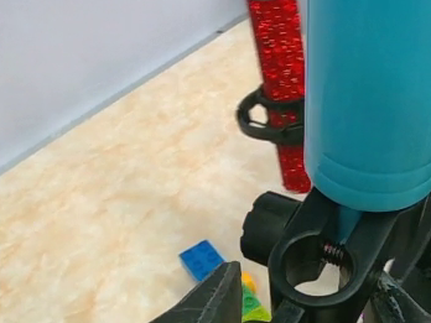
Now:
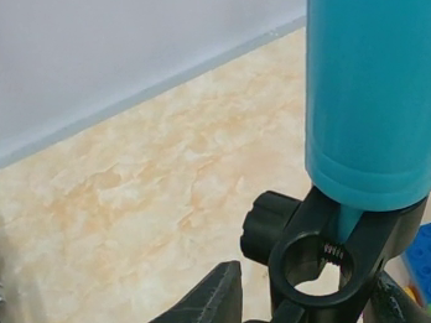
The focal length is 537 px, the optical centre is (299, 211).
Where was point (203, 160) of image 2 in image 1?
[5, 249]
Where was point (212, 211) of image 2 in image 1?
[21, 288]
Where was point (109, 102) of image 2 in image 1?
out of view
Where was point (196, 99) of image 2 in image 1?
out of view
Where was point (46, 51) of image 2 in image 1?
out of view
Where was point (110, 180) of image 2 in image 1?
out of view
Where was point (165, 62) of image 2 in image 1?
out of view
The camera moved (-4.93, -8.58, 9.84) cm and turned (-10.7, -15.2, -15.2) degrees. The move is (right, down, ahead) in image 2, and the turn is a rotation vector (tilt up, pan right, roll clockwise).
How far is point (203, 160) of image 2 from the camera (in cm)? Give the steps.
In image 1: (5, 249)
Lens distortion: small
With the camera's turn undone = (5, 249) rotated by (10.7, 15.2, 15.2) degrees = (179, 96)
Parallax in y = 96 - 160 = -64 px
Pixels from centre = 96 - 211 = -115 px
Depth = (focal length × move down - pixels from centre × move ahead) / parallax = (537 × (-8.58) - (-115) × 9.84) / (-64) = (-4607.46 - (-1131.6)) / (-64) = -3475.86 / (-64) = 54.3 cm
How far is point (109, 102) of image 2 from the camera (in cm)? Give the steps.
In image 1: out of view, so can't triangulate
Estimated depth ≈ 61.6 cm
